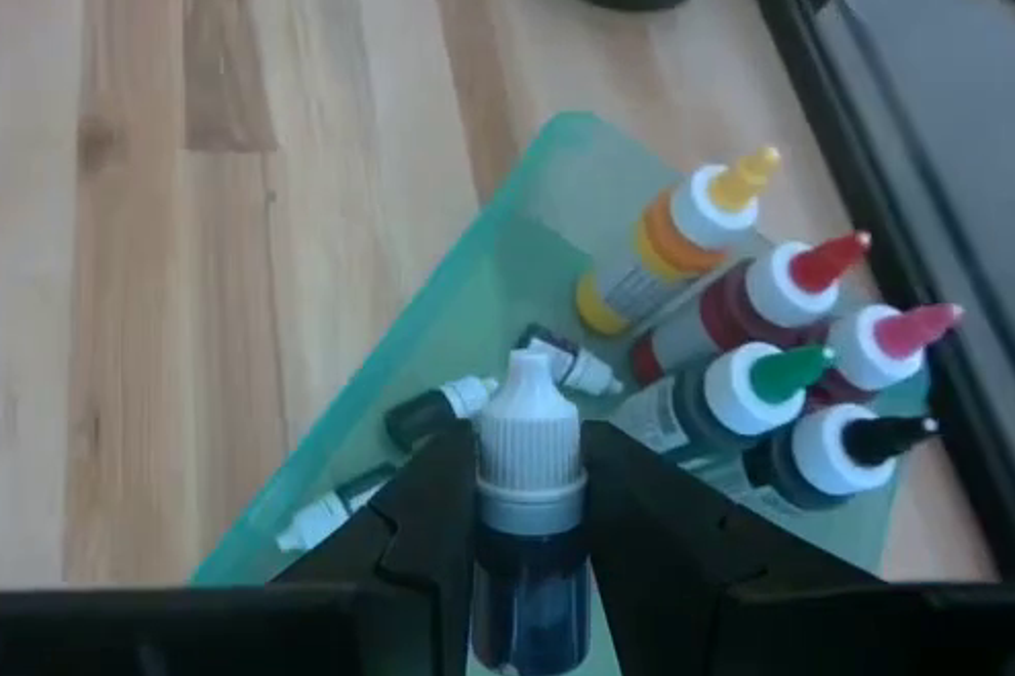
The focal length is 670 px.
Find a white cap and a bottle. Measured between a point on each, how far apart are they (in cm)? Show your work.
White cap: pixel (833, 472), depth ≈ 20.7 cm
Bottle: pixel (700, 216), depth ≈ 23.1 cm
Offset across the image ≈ 9.1 cm
Depth offset = 23.1 - 20.7 = 2.4 cm
Straight-line distance = sqrt(offset across the image^2 + depth offset^2) = sqrt(9.1^2 + 2.4^2) = 9.4 cm
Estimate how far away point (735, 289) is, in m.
0.242
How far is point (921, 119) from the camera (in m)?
1.881
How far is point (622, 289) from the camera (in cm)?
27.9
